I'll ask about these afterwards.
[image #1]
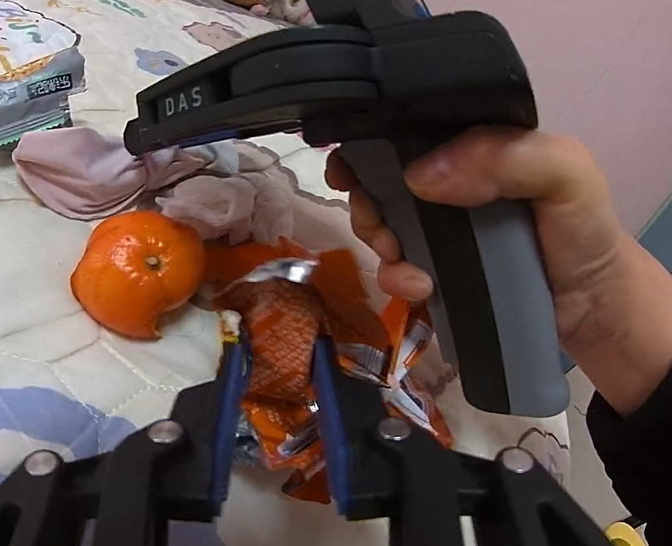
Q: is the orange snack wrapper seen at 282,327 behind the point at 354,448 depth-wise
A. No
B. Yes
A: B
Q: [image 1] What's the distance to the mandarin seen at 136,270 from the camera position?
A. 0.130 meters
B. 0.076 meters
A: A
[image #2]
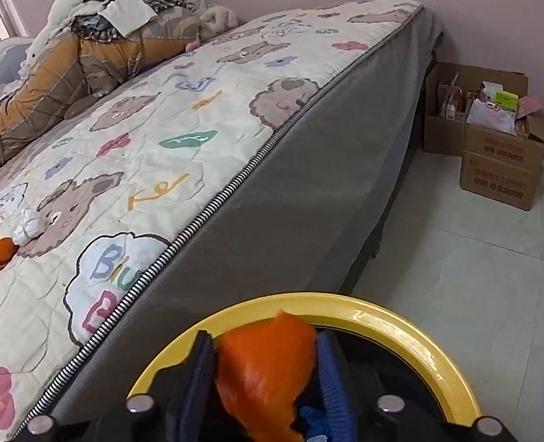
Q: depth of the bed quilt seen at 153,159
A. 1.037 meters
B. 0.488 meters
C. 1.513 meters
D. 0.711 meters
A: B
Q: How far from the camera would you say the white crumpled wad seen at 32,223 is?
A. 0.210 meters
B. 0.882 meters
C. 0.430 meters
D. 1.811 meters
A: C
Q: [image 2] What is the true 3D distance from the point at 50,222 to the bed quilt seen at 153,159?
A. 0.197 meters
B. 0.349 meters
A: A
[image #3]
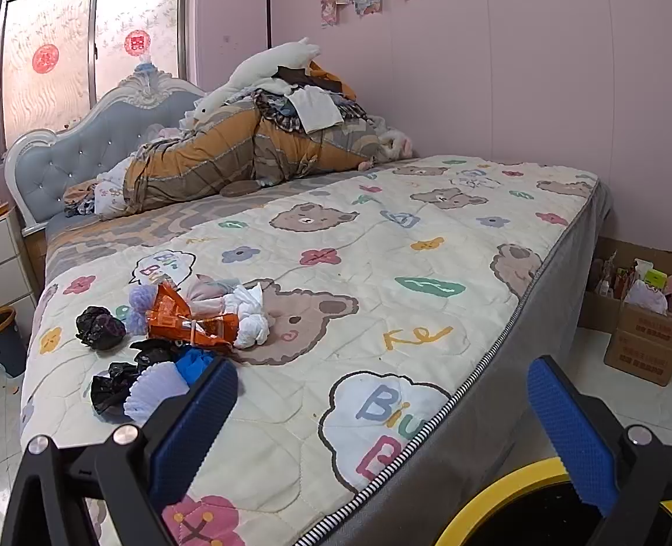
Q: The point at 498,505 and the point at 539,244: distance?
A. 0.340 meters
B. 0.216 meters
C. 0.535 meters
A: C
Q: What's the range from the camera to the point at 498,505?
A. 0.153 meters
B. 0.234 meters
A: B
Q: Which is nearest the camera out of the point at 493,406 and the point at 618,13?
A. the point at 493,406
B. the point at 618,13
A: A
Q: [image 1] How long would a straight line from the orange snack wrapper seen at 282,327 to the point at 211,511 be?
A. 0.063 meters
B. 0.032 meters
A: A
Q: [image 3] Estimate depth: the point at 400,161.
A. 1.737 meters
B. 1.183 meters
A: A
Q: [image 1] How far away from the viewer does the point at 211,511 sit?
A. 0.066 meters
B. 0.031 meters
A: A
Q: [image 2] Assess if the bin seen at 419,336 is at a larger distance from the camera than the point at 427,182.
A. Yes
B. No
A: B
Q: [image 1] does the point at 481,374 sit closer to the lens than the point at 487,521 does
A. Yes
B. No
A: B
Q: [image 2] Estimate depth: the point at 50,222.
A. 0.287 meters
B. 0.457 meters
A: B
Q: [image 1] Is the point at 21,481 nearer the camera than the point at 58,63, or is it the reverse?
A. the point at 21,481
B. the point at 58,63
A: A
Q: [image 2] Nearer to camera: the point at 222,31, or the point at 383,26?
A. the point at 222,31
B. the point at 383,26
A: B
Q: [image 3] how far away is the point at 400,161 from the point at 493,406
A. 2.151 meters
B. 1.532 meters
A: B
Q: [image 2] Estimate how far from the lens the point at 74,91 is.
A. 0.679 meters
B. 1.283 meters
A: B
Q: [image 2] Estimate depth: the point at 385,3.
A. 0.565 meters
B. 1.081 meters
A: B
